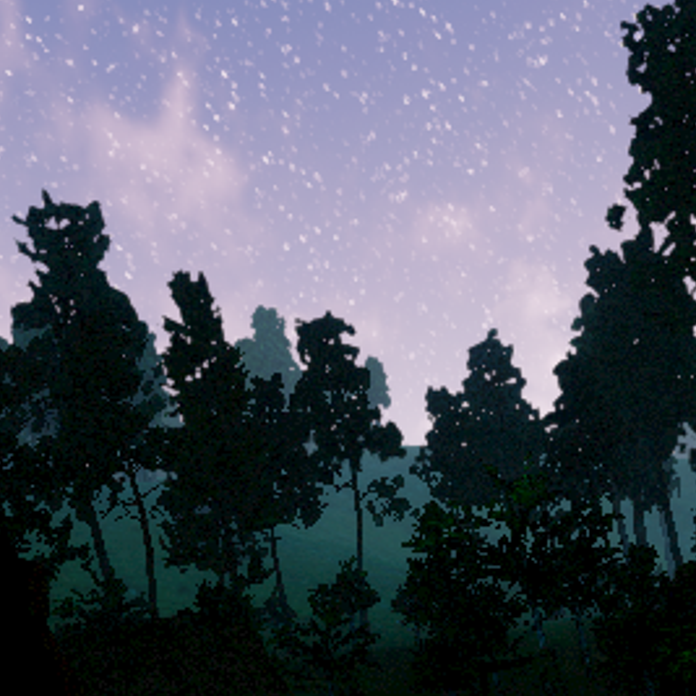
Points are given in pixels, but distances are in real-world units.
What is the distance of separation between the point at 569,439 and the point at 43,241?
4919cm

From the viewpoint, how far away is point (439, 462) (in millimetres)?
77556

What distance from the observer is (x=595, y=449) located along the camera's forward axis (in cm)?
7478

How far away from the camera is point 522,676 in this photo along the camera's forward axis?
55.9m

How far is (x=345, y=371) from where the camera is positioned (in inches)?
2999

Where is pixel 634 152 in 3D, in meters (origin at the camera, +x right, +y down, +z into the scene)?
(26.11, -16.97, 78.21)

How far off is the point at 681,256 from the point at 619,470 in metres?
19.9

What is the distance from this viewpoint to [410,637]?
7281 cm

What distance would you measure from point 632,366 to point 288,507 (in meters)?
34.9

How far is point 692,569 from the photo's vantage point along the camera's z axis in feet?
111

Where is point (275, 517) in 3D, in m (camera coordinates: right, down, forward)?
(-5.80, 13.95, 67.05)

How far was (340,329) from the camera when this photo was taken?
79756 mm

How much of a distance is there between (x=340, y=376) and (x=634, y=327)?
2812 cm

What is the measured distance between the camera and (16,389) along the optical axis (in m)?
71.5

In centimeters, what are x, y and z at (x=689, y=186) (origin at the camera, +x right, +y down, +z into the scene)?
(2888, -1307, 7187)

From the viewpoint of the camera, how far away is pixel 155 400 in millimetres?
77764
